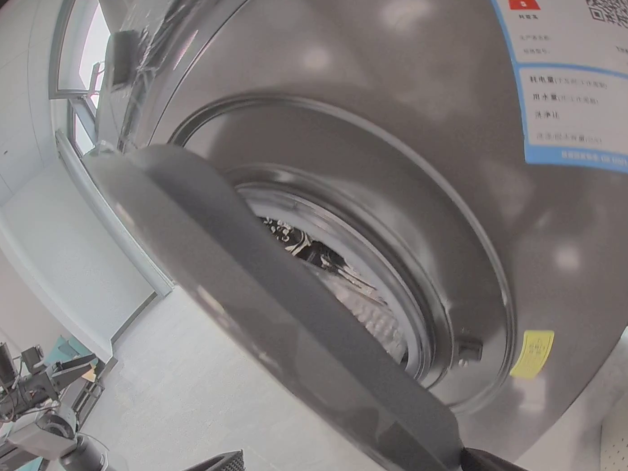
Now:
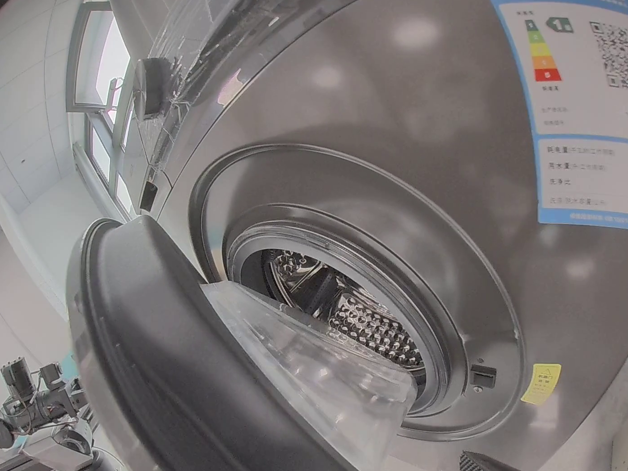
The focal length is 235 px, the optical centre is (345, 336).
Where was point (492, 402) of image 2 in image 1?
[479, 377]
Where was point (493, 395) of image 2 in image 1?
[480, 369]
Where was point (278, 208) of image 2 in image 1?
[254, 170]
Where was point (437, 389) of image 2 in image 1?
[421, 364]
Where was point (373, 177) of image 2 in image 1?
[349, 128]
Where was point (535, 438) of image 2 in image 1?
[524, 419]
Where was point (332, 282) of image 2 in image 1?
[317, 260]
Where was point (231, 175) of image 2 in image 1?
[202, 137]
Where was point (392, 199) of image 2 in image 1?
[369, 152]
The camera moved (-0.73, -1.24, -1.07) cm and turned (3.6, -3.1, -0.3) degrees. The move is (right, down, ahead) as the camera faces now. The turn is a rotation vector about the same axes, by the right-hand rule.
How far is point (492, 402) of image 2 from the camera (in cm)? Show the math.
Match in image 1: (479, 377)
Lens distortion: too large to triangulate
Estimated depth ≈ 19.5 cm
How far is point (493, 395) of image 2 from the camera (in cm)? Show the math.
Match in image 1: (480, 369)
Lens distortion: too large to triangulate
Estimated depth ≈ 18.7 cm
